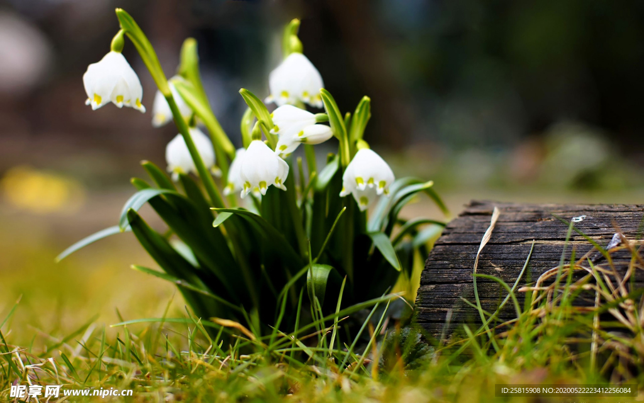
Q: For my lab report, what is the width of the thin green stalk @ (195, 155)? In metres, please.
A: 0.003m.
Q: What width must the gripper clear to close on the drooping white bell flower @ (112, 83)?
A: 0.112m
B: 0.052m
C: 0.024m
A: C
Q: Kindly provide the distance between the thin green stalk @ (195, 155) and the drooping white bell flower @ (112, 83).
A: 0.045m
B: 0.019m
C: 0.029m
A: A
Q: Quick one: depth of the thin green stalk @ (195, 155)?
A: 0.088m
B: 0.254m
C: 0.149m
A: B
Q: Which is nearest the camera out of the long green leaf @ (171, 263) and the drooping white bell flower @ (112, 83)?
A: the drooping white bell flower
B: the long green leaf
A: A
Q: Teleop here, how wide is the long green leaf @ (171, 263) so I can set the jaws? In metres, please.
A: 0.010m.
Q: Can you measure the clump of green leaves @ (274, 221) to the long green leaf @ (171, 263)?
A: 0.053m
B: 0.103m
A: A
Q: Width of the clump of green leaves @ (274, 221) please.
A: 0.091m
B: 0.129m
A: B
